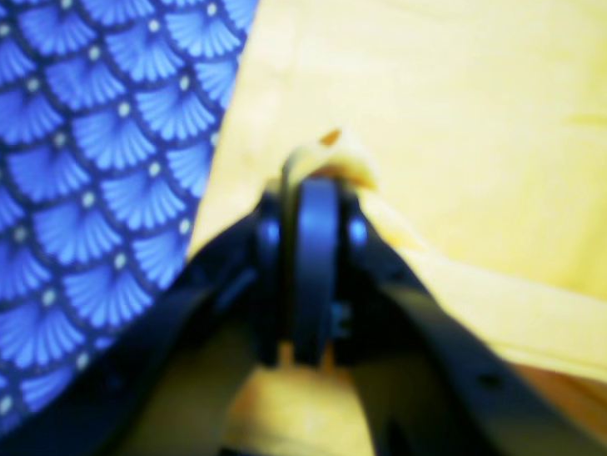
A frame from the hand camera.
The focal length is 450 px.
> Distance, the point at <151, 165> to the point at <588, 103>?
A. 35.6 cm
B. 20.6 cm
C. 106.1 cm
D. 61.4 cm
B
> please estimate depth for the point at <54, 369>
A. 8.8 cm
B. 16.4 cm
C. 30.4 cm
B
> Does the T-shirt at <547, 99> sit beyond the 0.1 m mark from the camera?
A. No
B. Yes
B
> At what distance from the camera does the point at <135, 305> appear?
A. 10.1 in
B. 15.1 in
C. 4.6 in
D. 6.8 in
D
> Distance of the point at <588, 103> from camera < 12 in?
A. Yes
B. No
A
